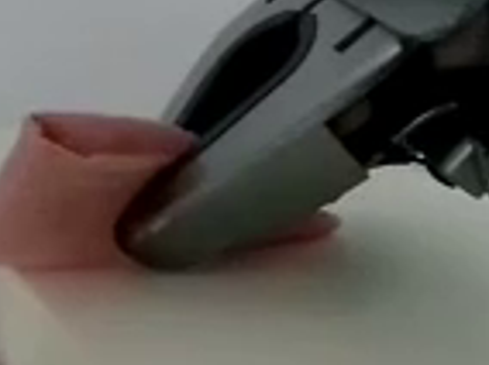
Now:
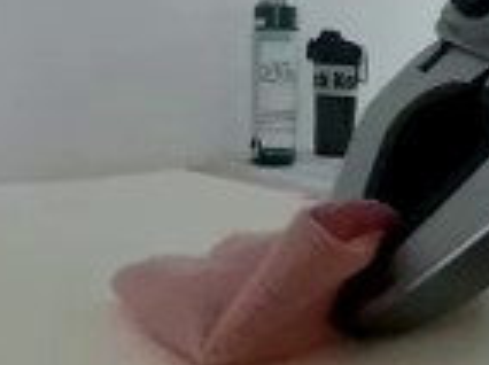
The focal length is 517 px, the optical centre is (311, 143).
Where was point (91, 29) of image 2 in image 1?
out of view
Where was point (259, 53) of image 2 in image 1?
hidden
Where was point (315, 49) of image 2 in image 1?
hidden
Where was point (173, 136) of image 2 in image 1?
hidden
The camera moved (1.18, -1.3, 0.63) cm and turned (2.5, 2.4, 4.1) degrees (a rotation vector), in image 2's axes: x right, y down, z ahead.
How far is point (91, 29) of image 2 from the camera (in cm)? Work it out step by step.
In image 1: out of view, so can't triangulate
Depth ≈ 65.3 cm
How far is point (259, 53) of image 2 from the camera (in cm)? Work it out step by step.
In image 1: hidden, so can't triangulate
Depth ≈ 83.0 cm
